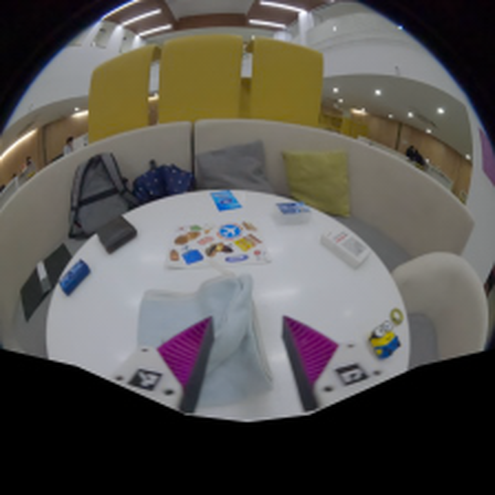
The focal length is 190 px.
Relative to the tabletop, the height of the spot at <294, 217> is 2.0 centimeters.
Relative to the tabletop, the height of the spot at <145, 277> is 0.0 centimeters.
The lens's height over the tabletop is 27.8 centimeters.
